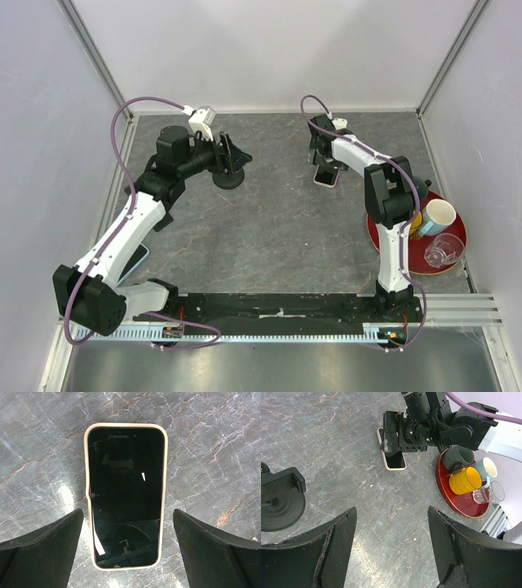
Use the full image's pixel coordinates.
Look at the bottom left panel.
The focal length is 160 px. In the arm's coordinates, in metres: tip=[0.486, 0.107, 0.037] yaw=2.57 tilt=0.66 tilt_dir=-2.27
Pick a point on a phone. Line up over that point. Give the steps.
Phone: at (125, 494)
Spot straight below the gripper: (126, 508)
Error right in the picture ≈ -0.001 m
Error up in the picture ≈ 0.014 m
Picture right, in the arm's axes = (cos(yaw), sin(yaw)) = (cos(2.57), sin(2.57)) = (-0.841, 0.541)
Picture up, in the arm's axes = (-sin(yaw), cos(yaw)) = (-0.541, -0.841)
Move = error right * picture right + error up * picture up = -0.001 * (-0.841, 0.541) + 0.014 * (-0.541, -0.841) = (-0.007, -0.012) m
Goal = tip + move = (0.486, 0.107) + (-0.007, -0.012) = (0.479, 0.095) m
Distance to move = sqrt((-0.007)^2 + (-0.012)^2) = 0.014 m
Lined up before moving (within 0.02 m)? 0.014 < 0.02, so yes
